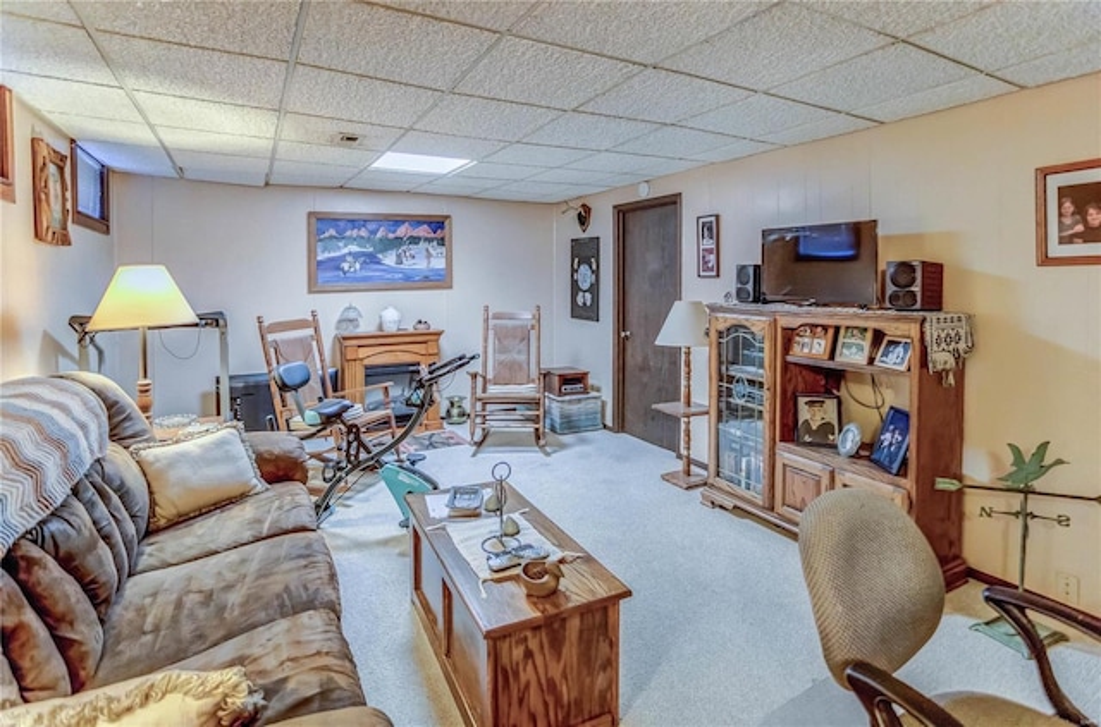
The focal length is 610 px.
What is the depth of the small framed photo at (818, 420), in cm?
346.7
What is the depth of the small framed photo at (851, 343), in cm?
311.7
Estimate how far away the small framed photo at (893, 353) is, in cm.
288.9
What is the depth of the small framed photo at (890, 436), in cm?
297.1
